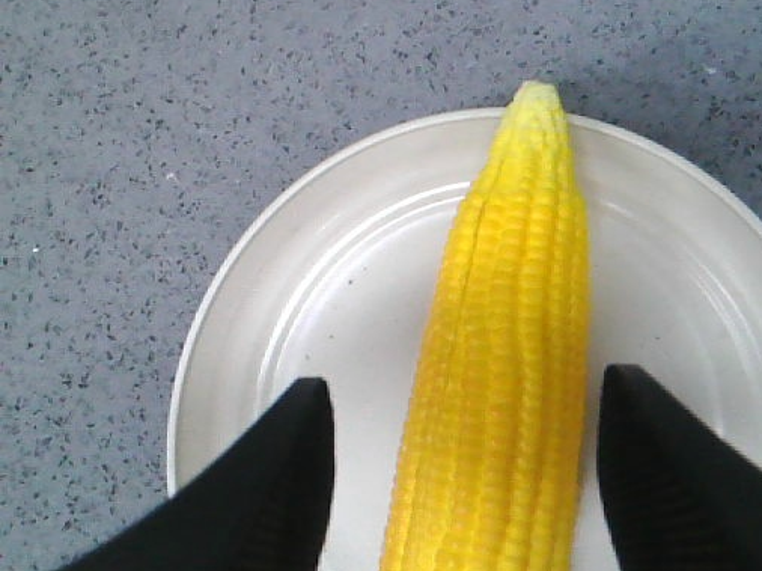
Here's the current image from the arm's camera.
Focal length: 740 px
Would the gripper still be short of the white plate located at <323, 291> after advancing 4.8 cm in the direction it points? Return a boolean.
true
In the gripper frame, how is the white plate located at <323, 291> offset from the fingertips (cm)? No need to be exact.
4 to the left / 3 down / 12 forward
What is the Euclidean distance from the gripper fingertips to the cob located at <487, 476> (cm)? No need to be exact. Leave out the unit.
6
